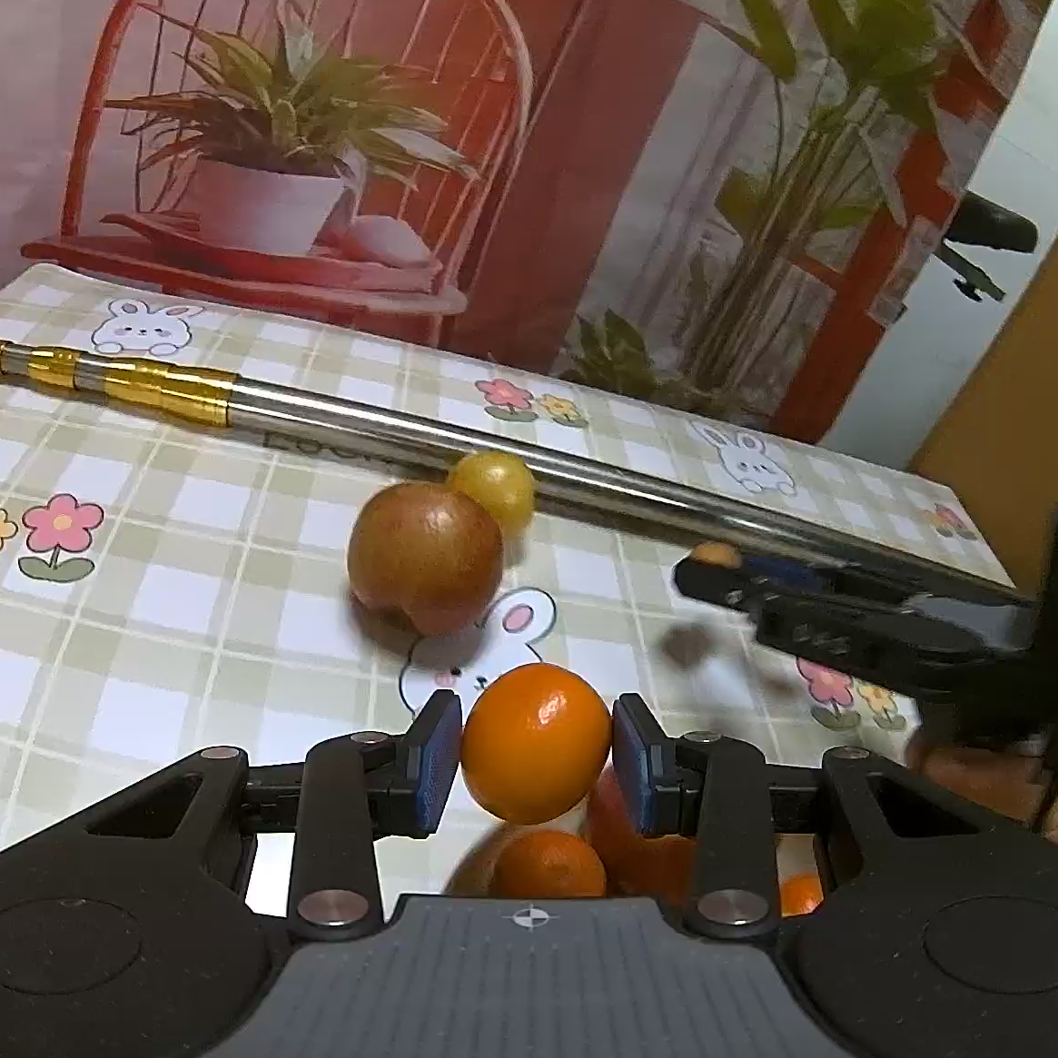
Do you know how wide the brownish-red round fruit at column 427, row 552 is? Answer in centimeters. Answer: 6.3
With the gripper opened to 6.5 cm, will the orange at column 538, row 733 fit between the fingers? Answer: yep
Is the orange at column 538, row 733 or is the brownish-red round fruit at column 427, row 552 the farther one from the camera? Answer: brownish-red round fruit
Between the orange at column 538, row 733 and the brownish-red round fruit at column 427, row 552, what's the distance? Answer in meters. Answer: 0.138
